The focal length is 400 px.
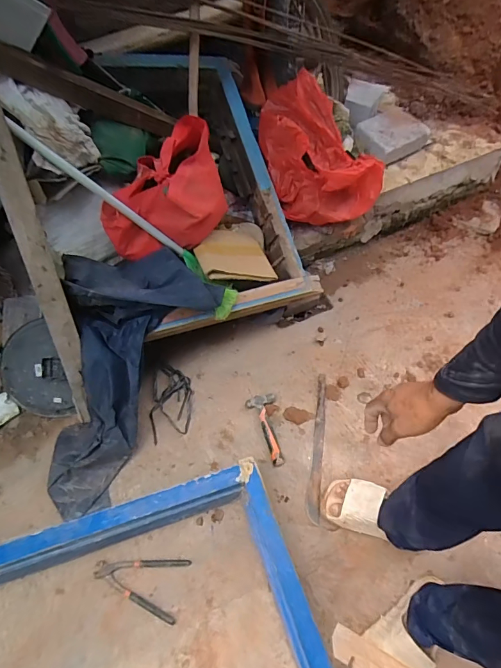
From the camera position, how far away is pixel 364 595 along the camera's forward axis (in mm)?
945

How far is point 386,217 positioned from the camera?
160.7 centimetres

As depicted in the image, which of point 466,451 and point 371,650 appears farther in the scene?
point 466,451

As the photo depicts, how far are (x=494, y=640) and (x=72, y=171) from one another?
1238 millimetres

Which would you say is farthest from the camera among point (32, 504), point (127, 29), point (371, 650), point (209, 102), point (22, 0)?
point (209, 102)

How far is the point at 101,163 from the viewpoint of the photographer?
1.093m

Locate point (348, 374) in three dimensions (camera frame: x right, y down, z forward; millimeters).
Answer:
(319, 132, 1292)

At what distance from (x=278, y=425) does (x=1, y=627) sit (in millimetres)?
798

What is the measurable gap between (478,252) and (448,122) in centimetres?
68.7

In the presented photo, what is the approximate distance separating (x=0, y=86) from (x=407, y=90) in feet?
5.781

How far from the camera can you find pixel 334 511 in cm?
101.7

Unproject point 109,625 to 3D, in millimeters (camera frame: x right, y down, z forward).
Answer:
(-316, 651, 890)

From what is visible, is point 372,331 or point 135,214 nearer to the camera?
point 135,214

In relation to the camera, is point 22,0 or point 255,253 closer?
point 22,0

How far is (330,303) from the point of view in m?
1.444

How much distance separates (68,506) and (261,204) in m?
1.031

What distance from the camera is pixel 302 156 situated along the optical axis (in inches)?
50.73

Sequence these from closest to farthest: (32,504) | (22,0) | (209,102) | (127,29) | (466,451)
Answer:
(466,451)
(22,0)
(32,504)
(127,29)
(209,102)

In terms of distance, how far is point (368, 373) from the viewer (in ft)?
4.253

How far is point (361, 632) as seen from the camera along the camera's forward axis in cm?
90.6

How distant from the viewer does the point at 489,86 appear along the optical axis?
2.020m

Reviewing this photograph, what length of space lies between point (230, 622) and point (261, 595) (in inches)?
3.47

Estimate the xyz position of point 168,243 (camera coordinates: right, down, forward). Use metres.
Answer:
(-0.225, -0.250, 1.097)
